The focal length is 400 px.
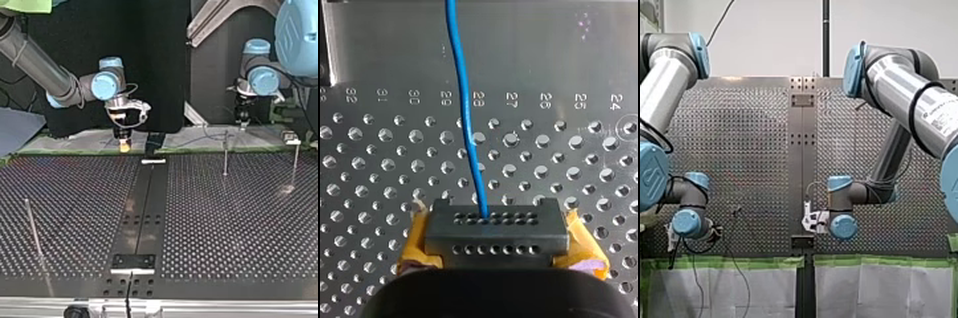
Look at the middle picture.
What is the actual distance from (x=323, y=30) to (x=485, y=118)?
0.107 meters

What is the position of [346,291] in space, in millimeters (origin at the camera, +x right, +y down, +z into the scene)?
(-101, 101, 303)

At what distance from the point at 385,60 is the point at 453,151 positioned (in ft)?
0.223

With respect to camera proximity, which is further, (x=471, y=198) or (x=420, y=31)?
(x=471, y=198)

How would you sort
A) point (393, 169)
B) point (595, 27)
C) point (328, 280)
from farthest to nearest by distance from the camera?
point (328, 280) → point (393, 169) → point (595, 27)

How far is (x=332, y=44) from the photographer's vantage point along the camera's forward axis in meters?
0.242

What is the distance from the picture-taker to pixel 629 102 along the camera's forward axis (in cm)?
22.9

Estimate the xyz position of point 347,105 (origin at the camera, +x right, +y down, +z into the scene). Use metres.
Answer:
(-0.083, -0.034, 0.254)

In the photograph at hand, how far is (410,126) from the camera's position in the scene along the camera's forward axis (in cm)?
25.3

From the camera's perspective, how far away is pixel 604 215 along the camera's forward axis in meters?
0.252

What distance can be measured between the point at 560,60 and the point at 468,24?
0.055m

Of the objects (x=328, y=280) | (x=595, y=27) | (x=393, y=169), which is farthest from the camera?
(x=328, y=280)

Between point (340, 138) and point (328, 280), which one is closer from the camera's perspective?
point (340, 138)

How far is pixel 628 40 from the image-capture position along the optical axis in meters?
0.218

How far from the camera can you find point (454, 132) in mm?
250

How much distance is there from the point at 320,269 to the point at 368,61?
6.29 inches

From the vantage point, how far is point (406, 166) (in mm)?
262

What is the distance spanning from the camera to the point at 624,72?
0.224 meters

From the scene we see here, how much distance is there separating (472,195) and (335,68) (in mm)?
115

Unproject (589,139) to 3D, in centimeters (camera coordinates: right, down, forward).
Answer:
(6.6, -1.2, 23.9)

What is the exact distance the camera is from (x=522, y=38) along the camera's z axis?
226 millimetres

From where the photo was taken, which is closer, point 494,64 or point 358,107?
point 494,64

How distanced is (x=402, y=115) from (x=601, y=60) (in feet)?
0.403
